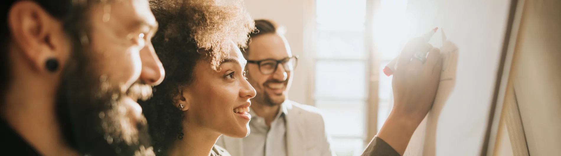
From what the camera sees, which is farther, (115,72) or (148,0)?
(148,0)

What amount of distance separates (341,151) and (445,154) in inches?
34.5

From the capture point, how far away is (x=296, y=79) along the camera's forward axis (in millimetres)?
1132

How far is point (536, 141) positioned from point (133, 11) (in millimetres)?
518

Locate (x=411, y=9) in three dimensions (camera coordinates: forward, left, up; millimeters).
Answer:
(747, -287, 149)

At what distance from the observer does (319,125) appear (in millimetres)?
1000

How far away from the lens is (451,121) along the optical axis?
59cm

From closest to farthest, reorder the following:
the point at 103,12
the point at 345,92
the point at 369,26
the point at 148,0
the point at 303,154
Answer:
the point at 103,12
the point at 148,0
the point at 303,154
the point at 369,26
the point at 345,92

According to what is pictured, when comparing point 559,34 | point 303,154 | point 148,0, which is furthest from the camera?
point 303,154

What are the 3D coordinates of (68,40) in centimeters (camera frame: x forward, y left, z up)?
(28, 17, 3)

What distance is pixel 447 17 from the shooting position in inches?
24.0

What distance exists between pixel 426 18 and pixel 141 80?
55cm

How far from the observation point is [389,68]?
690mm

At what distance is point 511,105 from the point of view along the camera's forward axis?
0.48 m

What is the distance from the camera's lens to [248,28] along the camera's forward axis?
634mm

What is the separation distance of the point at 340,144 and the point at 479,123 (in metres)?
1.18

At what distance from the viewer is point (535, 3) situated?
1.40 ft

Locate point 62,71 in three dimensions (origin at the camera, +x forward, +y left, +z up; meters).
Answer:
(0.28, 0.18, 0.01)

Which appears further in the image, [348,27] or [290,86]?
[348,27]

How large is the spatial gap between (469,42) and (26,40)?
1.85 feet

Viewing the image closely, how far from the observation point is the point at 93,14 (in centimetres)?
29

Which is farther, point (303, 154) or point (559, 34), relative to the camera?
point (303, 154)

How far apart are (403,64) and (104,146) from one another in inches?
21.4
